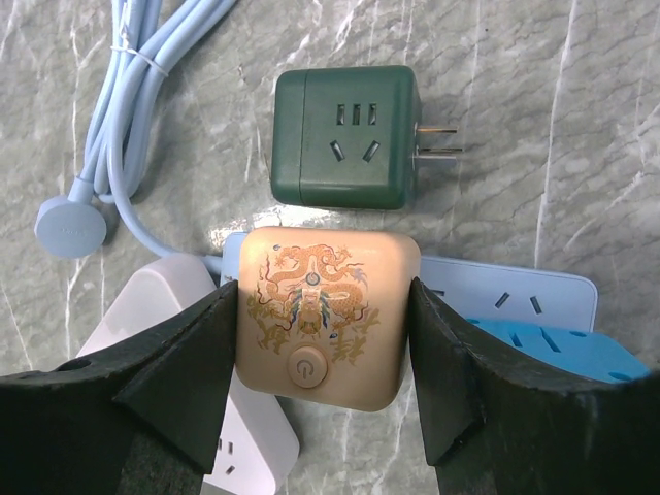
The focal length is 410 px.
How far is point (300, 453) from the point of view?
233 mm

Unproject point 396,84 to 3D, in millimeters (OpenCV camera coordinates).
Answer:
(23, -62, 155)

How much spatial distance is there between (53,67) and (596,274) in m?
0.35

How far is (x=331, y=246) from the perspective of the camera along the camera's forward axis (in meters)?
0.13

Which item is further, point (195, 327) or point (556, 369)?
point (195, 327)

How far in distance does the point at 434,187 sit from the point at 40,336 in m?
0.28

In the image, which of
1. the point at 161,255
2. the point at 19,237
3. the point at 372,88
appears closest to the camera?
the point at 372,88

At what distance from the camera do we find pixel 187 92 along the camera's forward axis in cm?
24.3

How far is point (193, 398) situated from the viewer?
0.10 metres

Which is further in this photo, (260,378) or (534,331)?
(534,331)

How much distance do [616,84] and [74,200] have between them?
0.957ft

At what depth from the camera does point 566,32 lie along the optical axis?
0.19 metres

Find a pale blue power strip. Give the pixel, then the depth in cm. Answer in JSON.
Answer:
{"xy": [516, 299], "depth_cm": 17.6}

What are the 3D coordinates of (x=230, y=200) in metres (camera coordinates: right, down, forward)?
(-0.063, -0.026, 0.238)

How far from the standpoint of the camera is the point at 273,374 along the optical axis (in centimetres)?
13.2

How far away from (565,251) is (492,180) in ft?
0.16

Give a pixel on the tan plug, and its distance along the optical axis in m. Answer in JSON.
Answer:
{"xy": [326, 299], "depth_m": 0.128}

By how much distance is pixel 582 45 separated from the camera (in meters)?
0.19

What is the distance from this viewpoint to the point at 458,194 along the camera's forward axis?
0.670ft
